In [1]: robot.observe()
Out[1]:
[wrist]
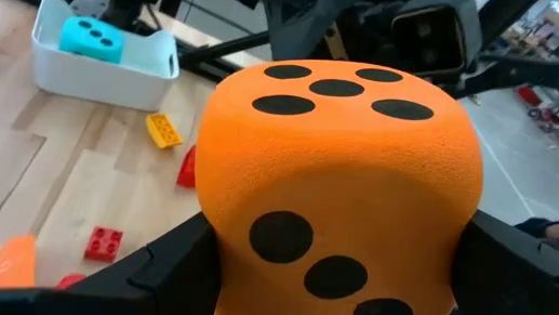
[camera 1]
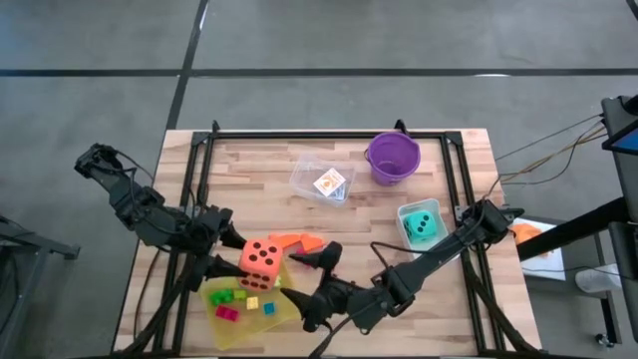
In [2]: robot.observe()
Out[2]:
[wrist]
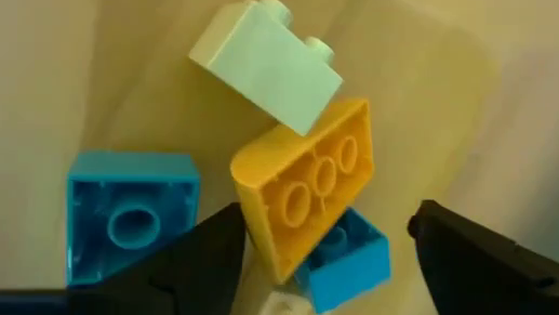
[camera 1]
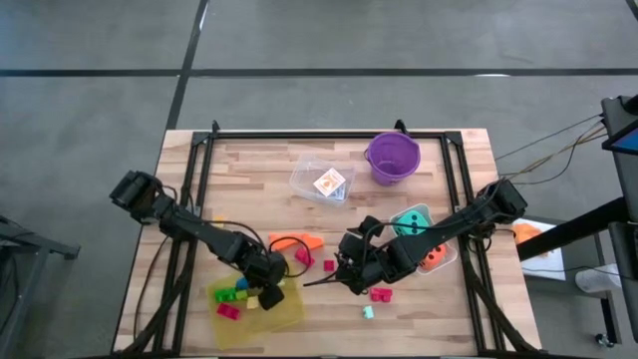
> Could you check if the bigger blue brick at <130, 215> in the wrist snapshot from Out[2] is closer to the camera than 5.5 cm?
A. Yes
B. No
B
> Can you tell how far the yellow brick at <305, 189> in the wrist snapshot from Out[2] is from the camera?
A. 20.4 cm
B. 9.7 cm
B
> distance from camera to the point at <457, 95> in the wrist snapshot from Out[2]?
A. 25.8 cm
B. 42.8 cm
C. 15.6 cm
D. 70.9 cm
C
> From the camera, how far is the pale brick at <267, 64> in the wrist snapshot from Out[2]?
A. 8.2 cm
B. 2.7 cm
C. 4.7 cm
A
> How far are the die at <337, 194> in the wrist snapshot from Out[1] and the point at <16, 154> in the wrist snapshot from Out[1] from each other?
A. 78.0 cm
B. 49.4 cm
B
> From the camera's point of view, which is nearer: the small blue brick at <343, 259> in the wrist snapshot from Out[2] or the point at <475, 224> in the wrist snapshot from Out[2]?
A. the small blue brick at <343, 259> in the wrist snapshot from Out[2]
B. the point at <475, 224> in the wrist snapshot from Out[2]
B
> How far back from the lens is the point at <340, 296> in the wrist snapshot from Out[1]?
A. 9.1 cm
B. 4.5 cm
A
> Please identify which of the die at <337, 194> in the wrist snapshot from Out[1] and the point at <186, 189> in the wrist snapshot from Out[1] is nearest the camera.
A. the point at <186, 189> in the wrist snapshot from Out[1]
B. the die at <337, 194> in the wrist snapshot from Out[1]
B
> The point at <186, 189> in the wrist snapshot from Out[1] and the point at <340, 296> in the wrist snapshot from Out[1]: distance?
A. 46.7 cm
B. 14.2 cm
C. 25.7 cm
A
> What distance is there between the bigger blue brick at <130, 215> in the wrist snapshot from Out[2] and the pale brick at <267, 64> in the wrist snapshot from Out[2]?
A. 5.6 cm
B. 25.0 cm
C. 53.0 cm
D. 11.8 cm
A
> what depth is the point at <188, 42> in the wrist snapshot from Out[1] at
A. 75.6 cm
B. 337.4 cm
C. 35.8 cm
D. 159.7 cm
A
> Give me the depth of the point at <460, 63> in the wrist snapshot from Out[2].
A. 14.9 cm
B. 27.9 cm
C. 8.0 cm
A
